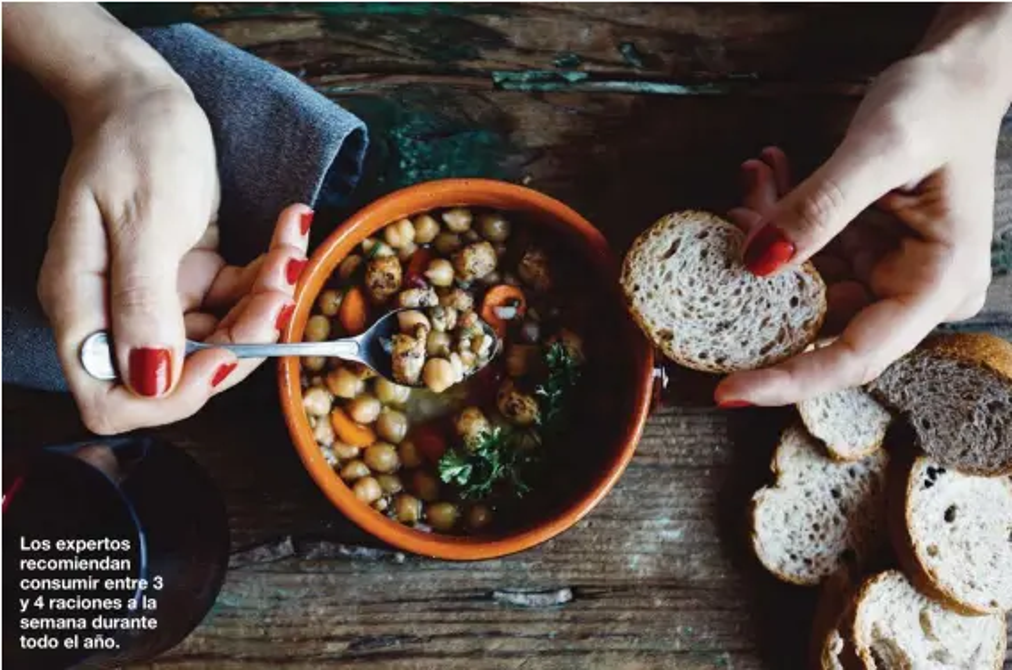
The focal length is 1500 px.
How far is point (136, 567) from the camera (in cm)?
57.2
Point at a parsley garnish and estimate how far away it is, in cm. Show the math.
Position in the image: (510, 442)
Edges: (460, 496), (578, 362)
Size in pixels = √((578 - 460)² + (496 - 362)²) = 179 px
Physical size ≈ 7.6 cm
Depth = focal length · physical size / size in pixels = 1500 · 7.6 / 179 = 63.7 cm
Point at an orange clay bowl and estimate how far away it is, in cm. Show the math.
Position in the image: (610, 403)
Edges: (392, 193), (574, 521)
Size in pixels = √((574 - 392)² + (521 - 193)²) = 375 px
Physical size ≈ 15.8 cm
Depth = focal length · physical size / size in pixels = 1500 · 15.8 / 375 = 63.2 cm
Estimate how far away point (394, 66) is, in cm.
68.3
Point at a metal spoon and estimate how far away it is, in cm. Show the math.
Position in the image: (344, 348)
Edges: (81, 355), (501, 344)
Size in pixels = √((501 - 81)² + (355 - 344)²) = 420 px
Physical size ≈ 17.8 cm
Depth = focal length · physical size / size in pixels = 1500 · 17.8 / 420 = 63.6 cm
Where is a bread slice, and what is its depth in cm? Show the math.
Position in the image: (717, 296)
Edges: (626, 259), (815, 337)
Size in pixels = √((815 - 626)² + (337 - 259)²) = 204 px
Physical size ≈ 8.6 cm
Depth = focal length · physical size / size in pixels = 1500 · 8.6 / 204 = 63.2 cm
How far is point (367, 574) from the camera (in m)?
0.663
